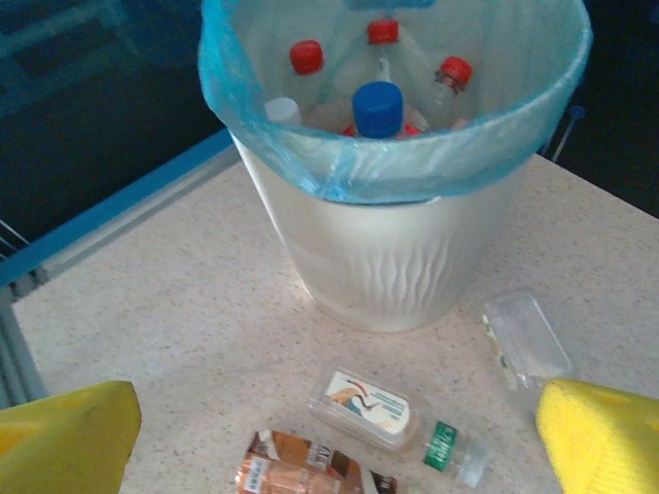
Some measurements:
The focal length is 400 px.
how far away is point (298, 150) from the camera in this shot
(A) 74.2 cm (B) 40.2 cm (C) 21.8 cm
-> C
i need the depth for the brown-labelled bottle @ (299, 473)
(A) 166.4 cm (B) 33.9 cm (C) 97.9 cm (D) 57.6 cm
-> B
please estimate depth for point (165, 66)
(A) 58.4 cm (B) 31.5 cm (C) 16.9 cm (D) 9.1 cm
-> A
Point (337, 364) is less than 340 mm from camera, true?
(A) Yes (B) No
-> B
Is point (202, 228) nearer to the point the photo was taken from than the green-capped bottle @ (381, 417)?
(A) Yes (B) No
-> B
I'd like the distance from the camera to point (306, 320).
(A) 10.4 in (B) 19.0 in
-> B
